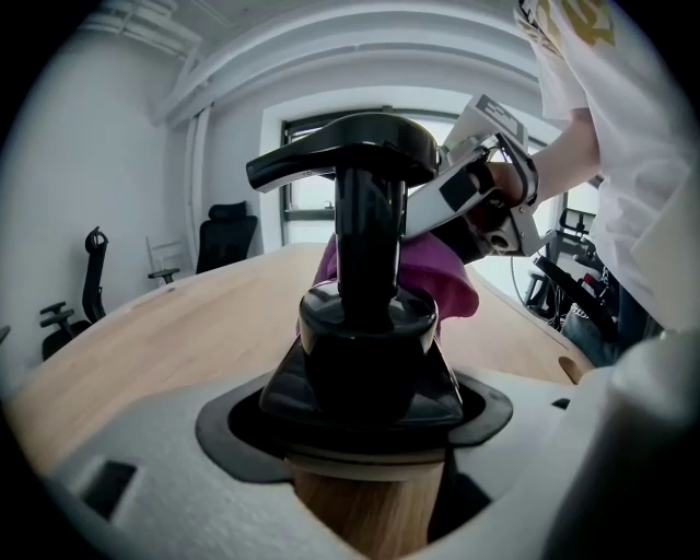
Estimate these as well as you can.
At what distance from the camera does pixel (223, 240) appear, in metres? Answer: Looks like 1.042 m.
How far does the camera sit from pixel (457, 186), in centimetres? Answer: The camera is 9.1 cm from pixel (457, 186).
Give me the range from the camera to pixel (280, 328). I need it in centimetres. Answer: About 17.5 cm.
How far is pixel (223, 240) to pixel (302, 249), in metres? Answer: Just about 0.915 m.
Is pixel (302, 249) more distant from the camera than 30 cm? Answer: Yep
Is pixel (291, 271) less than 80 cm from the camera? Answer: Yep
